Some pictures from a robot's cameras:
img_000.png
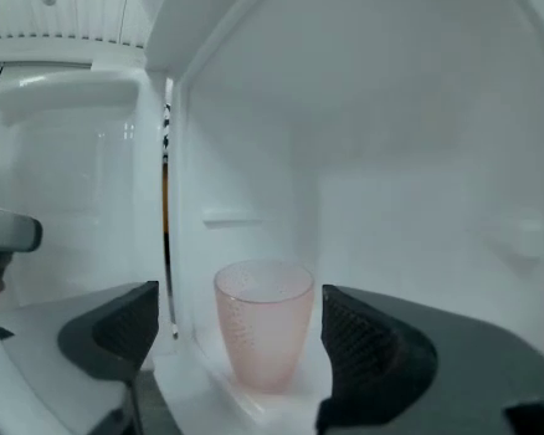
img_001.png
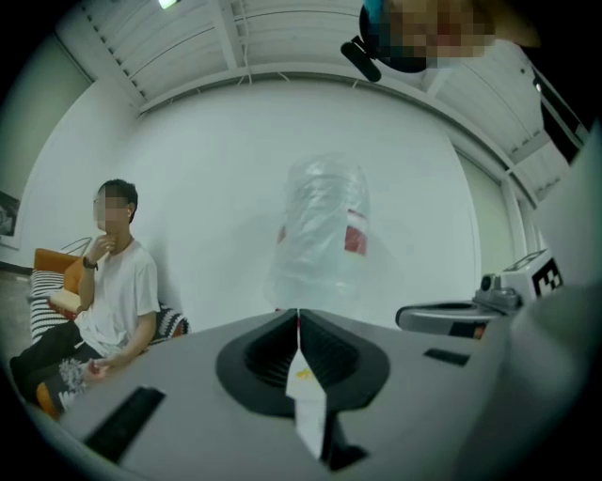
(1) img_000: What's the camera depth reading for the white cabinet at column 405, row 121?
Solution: 15.8 centimeters
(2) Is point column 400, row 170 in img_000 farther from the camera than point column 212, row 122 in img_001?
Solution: no
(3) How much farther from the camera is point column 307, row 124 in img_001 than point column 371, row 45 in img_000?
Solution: 65.2 centimeters
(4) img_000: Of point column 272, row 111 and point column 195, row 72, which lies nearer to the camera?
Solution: point column 195, row 72
